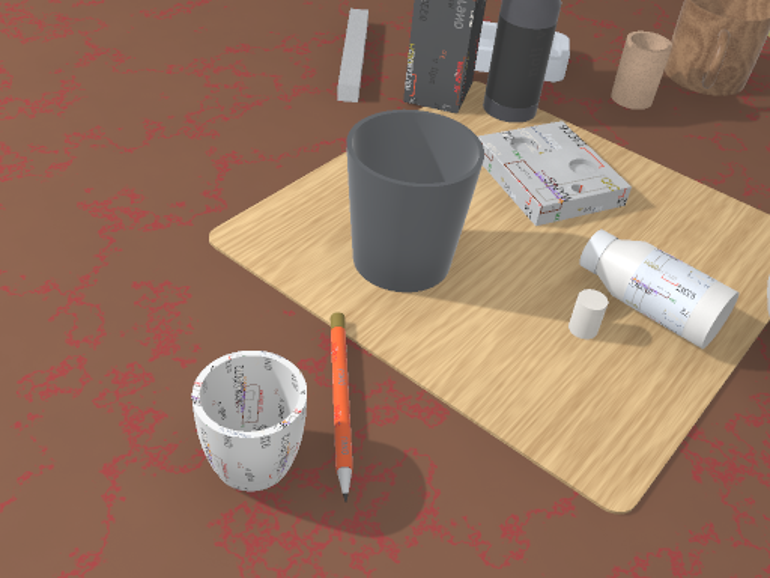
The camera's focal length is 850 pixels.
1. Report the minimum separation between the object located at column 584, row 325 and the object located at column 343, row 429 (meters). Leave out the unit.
0.15
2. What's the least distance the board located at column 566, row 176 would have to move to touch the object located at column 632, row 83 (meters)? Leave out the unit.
0.10
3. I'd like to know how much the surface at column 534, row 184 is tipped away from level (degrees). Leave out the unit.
1
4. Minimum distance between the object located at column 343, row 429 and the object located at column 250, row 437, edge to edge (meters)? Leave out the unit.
0.02
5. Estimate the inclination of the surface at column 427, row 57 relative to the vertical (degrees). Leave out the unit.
0
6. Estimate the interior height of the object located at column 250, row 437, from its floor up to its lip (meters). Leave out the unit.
0.05
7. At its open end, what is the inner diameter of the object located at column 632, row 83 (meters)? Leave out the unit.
0.03
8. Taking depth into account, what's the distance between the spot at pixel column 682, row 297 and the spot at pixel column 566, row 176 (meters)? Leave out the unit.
0.16
